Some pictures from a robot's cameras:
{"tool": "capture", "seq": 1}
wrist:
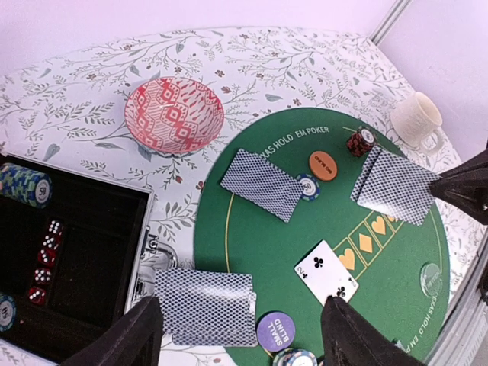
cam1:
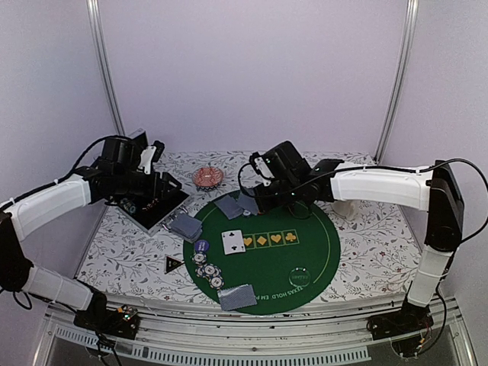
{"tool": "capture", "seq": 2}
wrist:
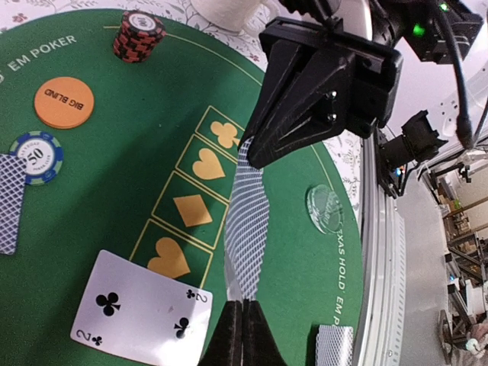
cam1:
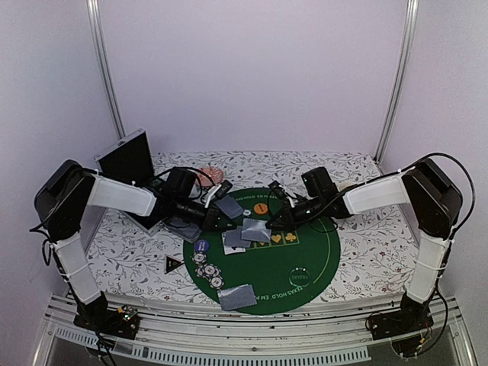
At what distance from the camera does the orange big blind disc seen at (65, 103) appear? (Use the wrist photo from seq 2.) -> 6.3 in
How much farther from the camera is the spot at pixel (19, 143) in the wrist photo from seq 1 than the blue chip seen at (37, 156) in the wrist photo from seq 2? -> 5.1 in
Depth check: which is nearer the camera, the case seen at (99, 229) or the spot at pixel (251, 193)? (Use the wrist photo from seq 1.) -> the case seen at (99, 229)
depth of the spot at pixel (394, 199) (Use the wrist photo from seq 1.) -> 8.9 in
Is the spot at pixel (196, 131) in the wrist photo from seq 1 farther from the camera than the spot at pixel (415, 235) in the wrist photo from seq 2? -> no
